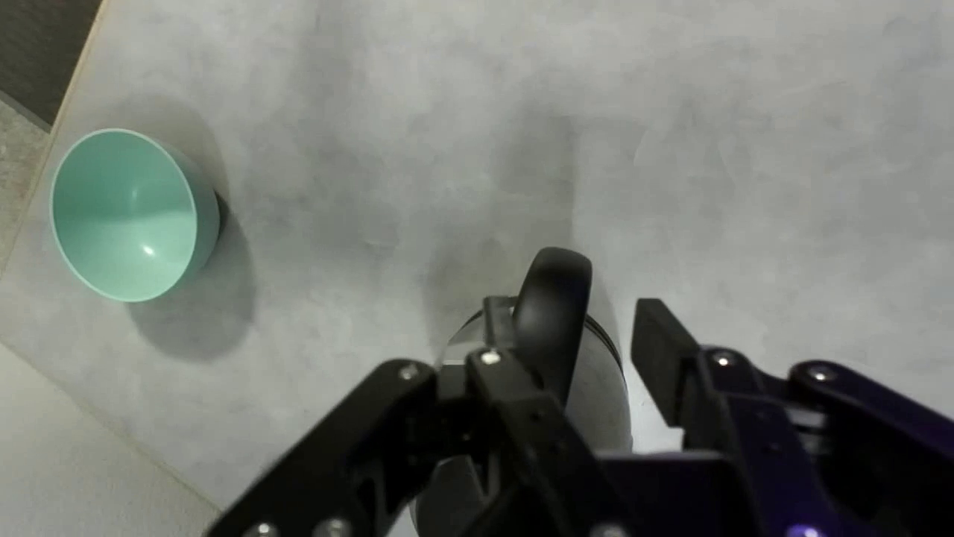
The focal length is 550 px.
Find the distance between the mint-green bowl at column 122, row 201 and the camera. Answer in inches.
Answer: 21.4 in
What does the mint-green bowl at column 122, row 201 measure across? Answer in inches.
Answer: 6.3 in
